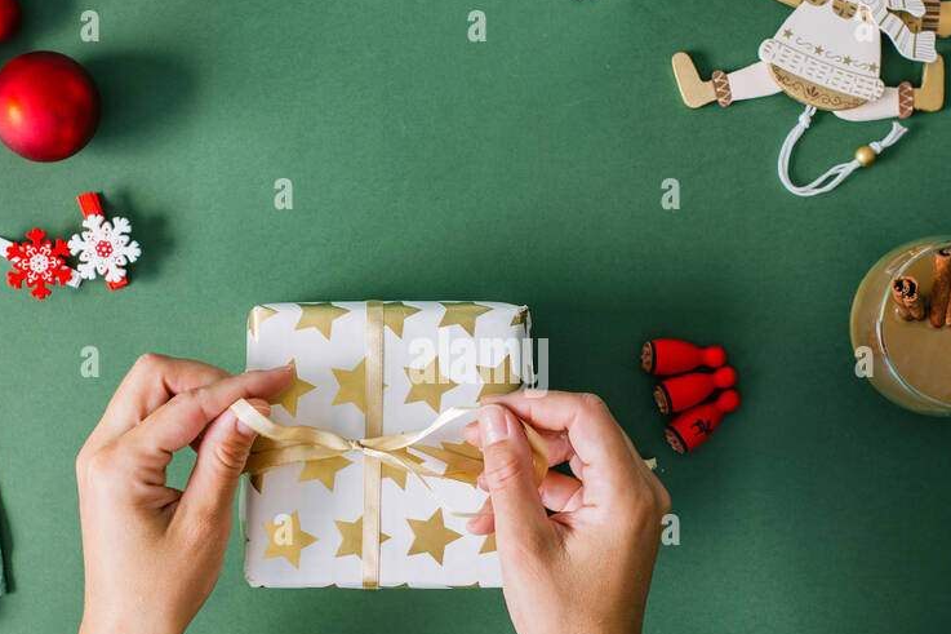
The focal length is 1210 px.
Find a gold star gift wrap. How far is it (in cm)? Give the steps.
Location: (365, 404)
Edges: (332, 582), (426, 301)
Size in pixels = √((426 - 332)² + (582 - 301)²) = 296 px
Physical size ≈ 13.0 cm
Distance = focal length · physical size / size in pixels = 1210 · 13.0 / 296 = 53.1 cm
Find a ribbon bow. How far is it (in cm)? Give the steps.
Location: (373, 459)
Edges: (253, 452), (545, 471)
Size in pixels = √((545 - 253)² + (471 - 452)²) = 293 px
Physical size ≈ 12.5 cm
Distance = focal length · physical size / size in pixels = 1210 · 12.5 / 293 = 51.6 cm
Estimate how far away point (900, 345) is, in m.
0.547
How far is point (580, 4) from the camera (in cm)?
59.3
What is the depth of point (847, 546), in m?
0.591
